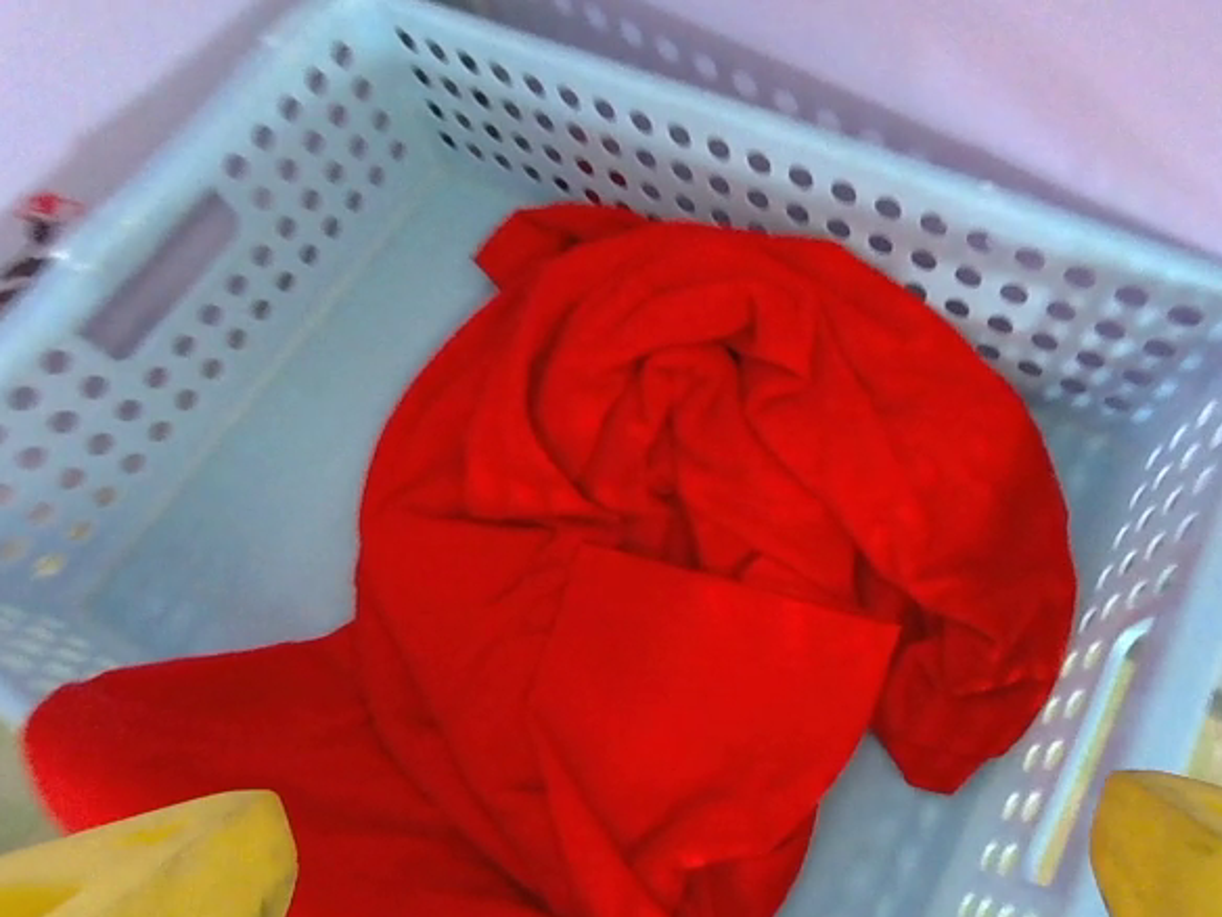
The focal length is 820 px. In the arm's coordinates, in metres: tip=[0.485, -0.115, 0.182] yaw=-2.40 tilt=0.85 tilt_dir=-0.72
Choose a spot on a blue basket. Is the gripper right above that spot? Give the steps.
Blue basket: pixel (216, 350)
Going straight down, the gripper lands at: (759, 843)
Gap right in the picture ≈ -0.194 m
Gap up in the picture ≈ 0.176 m
Picture right, in the arm's axes = (cos(yaw), sin(yaw)) = (cos(-2.40), sin(-2.40)) = (-0.737, -0.675)
Picture up, in the arm's axes = (-sin(yaw), cos(yaw)) = (0.675, -0.737)
Move = gap right * picture right + gap up * picture up = -0.194 * (-0.737, -0.675) + 0.176 * (0.675, -0.737) = (0.262, 0.001) m
Target = tip + move = (0.485, -0.115) + (0.262, 0.001) = (0.747, -0.114) m
Distance to move = sqrt(0.262^2 + 0.001^2) = 0.262 m
Lined up (within 0.02 m)? 0.262 >= 0.02, so no
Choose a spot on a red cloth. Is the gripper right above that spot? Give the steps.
Red cloth: pixel (714, 518)
Going straight down, the gripper lands at: (759, 843)
Gap right in the picture ≈ -0.008 m
Gap up in the picture ≈ 0.095 m
Picture right, in the arm's axes = (cos(yaw), sin(yaw)) = (cos(-2.40), sin(-2.40)) = (-0.737, -0.675)
Picture up, in the arm's axes = (-sin(yaw), cos(yaw)) = (0.675, -0.737)
Move = gap right * picture right + gap up * picture up = -0.008 * (-0.737, -0.675) + 0.095 * (0.675, -0.737) = (0.070, -0.065) m
Target = tip + move = (0.485, -0.115) + (0.070, -0.065) = (0.555, -0.180) m
Distance to move = sqrt(0.070^2 + (-0.065)^2) = 0.096 m
Lined up (within 0.02 m)? 0.096 >= 0.02, so no
